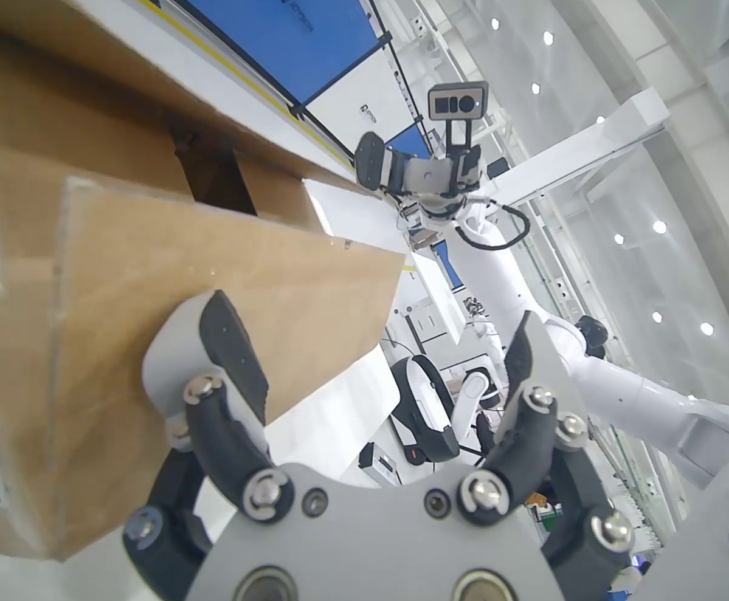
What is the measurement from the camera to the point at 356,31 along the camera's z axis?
88.69 inches

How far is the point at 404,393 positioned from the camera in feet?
6.061

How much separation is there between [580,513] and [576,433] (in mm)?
19

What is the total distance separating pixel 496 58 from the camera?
15.993ft

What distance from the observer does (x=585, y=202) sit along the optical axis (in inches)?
209.91

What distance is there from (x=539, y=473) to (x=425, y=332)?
3.091 meters

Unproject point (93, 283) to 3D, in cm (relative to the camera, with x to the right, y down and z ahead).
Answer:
(-7.0, -0.4, 7.4)

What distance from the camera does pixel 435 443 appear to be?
5.932ft

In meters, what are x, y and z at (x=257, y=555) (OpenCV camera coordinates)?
(-0.019, 0.046, 0.051)

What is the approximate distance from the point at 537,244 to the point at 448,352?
4.210m

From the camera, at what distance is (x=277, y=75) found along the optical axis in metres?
2.375

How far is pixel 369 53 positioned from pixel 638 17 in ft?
12.079

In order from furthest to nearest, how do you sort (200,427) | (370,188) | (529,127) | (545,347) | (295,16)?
(529,127) > (295,16) > (370,188) > (545,347) > (200,427)

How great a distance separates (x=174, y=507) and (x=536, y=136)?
6.619 m

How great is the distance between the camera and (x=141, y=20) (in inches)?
55.58

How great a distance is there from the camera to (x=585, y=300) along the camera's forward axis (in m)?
5.555

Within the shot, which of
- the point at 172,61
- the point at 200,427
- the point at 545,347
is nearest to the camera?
the point at 200,427

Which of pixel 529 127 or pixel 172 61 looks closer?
pixel 172 61

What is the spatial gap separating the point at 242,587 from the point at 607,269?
7096mm

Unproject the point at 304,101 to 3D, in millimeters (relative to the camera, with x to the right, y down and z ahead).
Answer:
(-574, -1904, 2722)

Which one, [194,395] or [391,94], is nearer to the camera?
[194,395]

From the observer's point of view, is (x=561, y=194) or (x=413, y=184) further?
(x=561, y=194)

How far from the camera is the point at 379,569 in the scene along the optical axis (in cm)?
5.0
